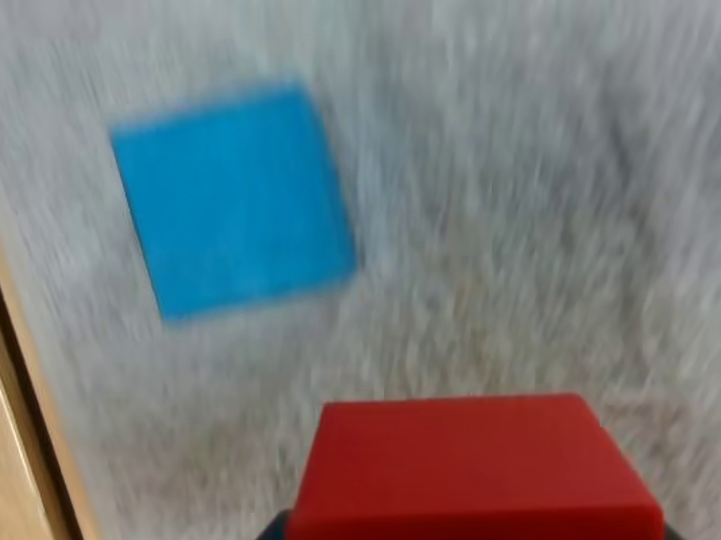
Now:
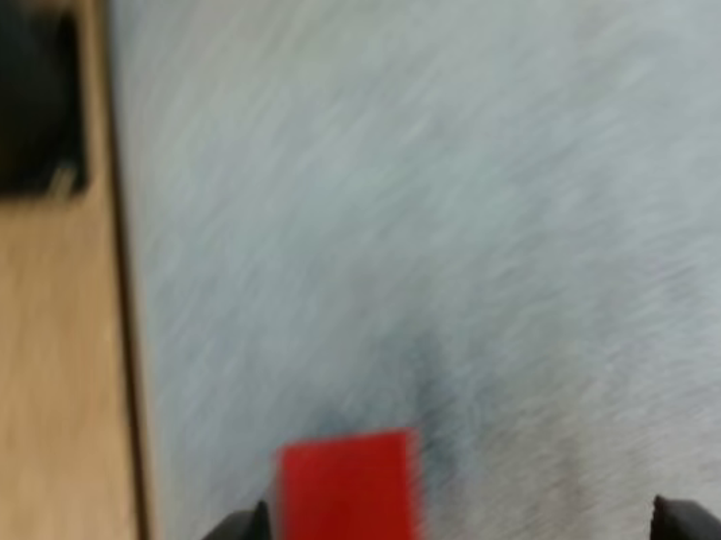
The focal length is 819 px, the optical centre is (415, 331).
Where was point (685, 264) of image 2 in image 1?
out of view
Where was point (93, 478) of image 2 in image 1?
out of view
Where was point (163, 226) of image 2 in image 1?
out of view
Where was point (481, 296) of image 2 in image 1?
out of view
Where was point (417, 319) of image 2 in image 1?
out of view
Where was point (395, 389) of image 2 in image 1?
[319, 28]
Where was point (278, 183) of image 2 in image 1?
out of view
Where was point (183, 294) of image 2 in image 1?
out of view
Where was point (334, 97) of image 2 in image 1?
out of view
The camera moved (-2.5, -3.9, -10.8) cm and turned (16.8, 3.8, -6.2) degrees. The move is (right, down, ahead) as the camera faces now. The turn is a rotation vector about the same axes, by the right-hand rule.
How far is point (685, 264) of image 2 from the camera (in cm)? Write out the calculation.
In image 1: out of view, so can't triangulate
Estimated depth: about 34.7 cm
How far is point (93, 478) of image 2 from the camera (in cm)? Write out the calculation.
In image 1: out of view, so can't triangulate
Estimated depth: about 30.8 cm
